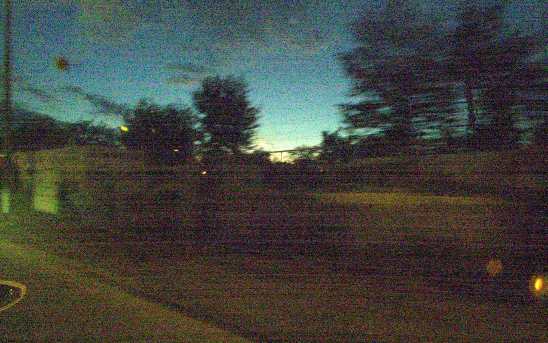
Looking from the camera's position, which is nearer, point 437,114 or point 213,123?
point 437,114

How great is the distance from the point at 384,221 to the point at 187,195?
409 centimetres

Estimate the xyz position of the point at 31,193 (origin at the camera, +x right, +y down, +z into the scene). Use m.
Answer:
(-10.15, 0.67, 11.71)

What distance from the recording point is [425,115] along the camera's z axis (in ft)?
50.1

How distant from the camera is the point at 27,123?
38150 mm

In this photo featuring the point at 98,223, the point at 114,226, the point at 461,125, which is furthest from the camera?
the point at 461,125

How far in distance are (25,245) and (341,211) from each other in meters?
6.93

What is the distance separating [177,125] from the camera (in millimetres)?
22898

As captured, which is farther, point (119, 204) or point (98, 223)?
point (98, 223)

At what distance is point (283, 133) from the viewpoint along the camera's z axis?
33.4 meters

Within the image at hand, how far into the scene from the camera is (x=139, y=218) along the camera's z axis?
7.57m

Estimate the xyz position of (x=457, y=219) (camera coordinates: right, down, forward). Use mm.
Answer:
(2533, 574, 3881)

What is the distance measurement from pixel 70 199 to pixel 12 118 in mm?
5130

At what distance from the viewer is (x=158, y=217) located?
24.1 ft

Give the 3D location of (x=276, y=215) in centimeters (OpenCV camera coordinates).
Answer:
(3, 69, 521)

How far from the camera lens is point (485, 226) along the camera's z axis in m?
3.66

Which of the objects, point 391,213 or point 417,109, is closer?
point 391,213

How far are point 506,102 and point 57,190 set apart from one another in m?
17.9

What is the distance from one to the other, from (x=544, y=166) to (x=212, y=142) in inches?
809

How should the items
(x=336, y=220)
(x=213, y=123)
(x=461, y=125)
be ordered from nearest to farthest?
(x=336, y=220) < (x=461, y=125) < (x=213, y=123)

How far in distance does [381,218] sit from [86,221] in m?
9.05

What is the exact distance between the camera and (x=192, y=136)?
972 inches

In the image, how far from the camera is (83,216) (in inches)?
361
